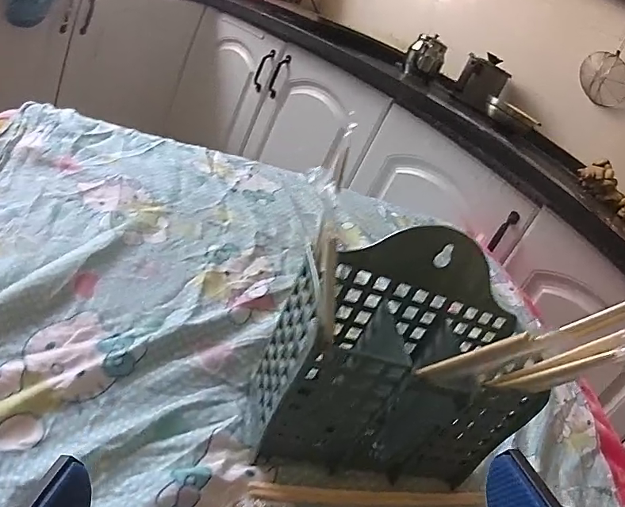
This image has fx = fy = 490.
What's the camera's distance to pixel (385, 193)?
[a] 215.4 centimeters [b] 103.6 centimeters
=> [b]
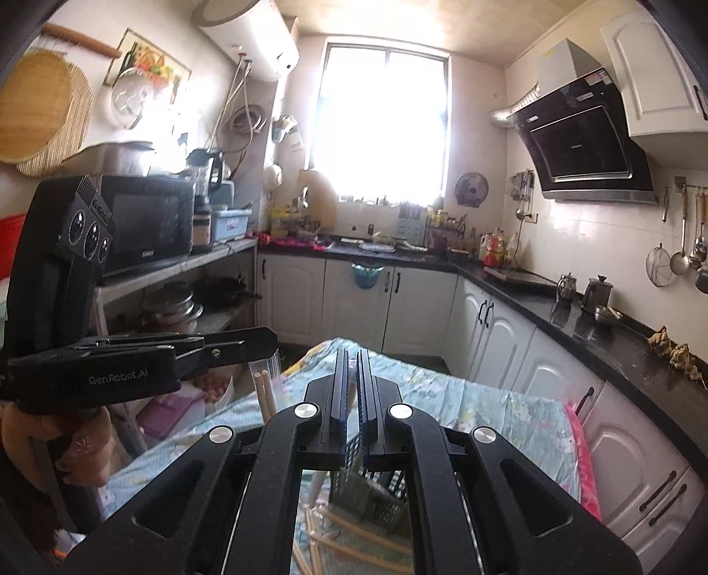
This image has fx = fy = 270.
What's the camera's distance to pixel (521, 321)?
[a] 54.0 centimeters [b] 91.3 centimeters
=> [b]
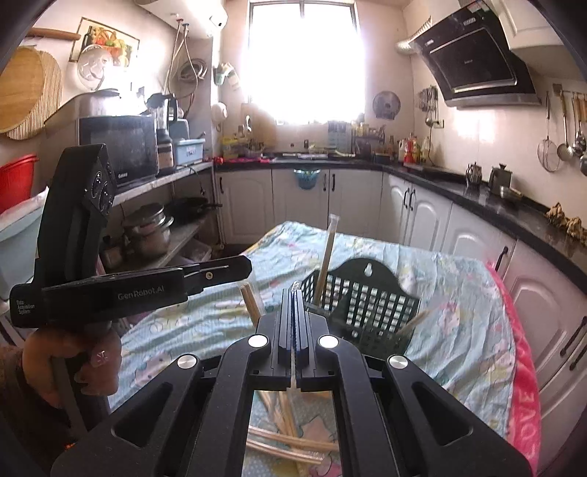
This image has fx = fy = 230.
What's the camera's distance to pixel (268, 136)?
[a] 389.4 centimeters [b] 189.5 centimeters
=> [b]
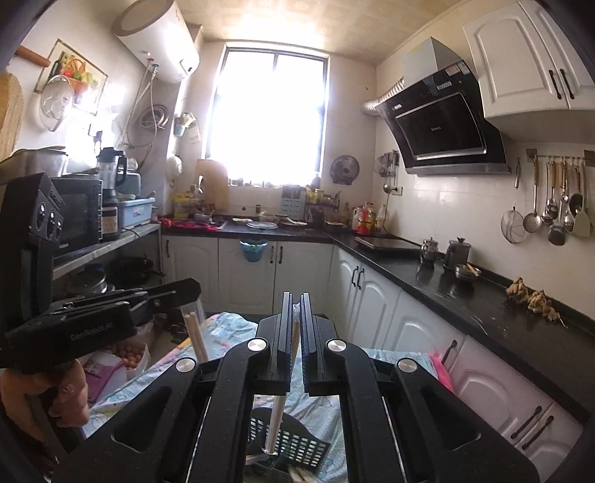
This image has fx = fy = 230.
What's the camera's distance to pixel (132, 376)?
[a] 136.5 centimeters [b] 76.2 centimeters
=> [b]
